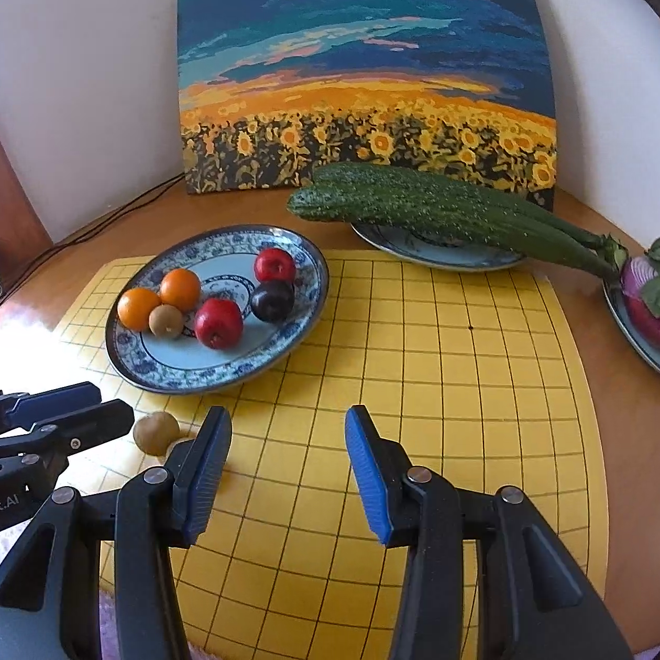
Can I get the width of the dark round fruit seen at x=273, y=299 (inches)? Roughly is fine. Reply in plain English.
Width-wise, the dark round fruit seen at x=273, y=299 comes in at 1 inch.
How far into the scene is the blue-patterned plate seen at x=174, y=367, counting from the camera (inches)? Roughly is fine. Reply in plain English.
The camera sees the blue-patterned plate seen at x=174, y=367 at a depth of 8 inches.
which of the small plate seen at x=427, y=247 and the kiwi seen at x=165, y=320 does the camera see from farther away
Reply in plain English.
Of the small plate seen at x=427, y=247 and the kiwi seen at x=165, y=320, the camera is farther from the small plate.
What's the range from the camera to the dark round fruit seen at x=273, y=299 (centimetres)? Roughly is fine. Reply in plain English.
The depth of the dark round fruit seen at x=273, y=299 is 20 centimetres.
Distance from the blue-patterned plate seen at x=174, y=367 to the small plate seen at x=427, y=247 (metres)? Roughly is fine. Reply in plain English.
The blue-patterned plate seen at x=174, y=367 lies at a distance from the small plate seen at x=427, y=247 of about 0.21 metres.
